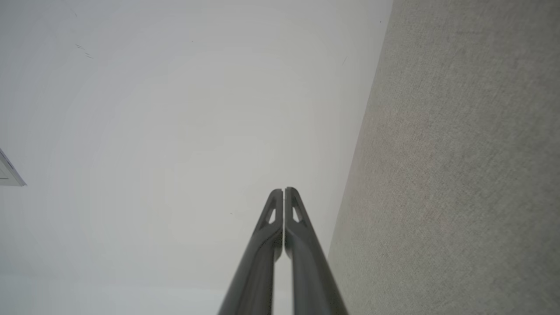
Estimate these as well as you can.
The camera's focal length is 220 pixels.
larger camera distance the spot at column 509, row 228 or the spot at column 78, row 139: the spot at column 78, row 139
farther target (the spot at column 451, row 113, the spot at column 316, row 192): the spot at column 316, row 192
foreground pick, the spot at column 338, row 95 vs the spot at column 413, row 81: the spot at column 413, row 81
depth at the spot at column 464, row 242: 15.7 cm
